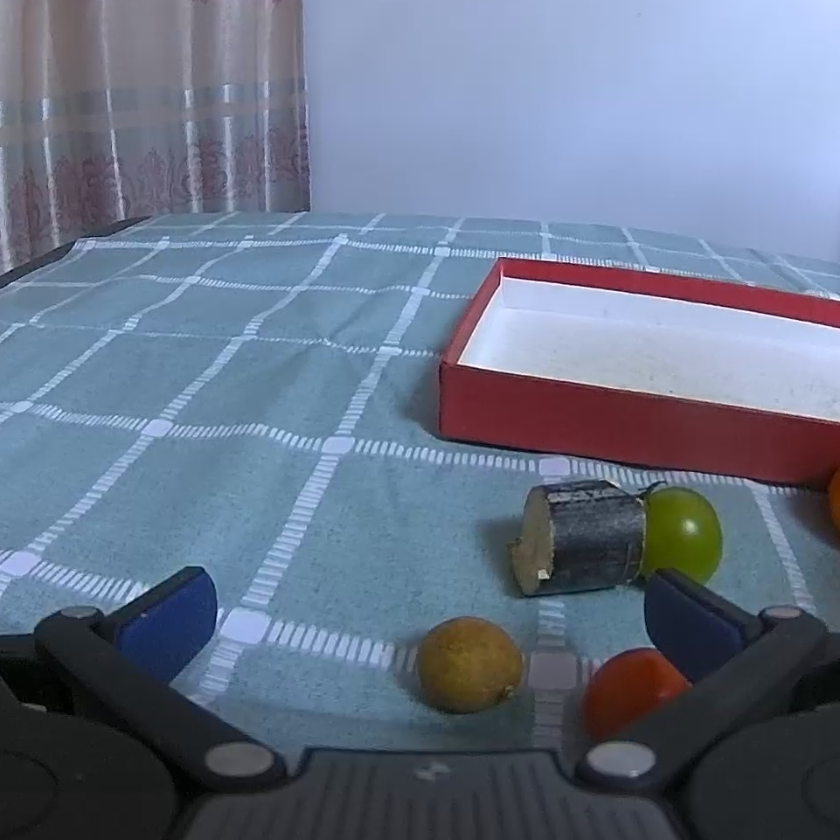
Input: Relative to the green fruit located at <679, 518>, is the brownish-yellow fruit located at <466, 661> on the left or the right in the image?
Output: Left.
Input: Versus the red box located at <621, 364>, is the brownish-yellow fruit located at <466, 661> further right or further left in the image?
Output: Left.
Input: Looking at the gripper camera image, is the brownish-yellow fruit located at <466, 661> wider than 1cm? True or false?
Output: True.
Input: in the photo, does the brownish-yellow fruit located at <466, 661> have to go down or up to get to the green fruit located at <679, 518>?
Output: Up.
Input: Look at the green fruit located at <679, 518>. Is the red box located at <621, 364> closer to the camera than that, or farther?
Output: Farther.
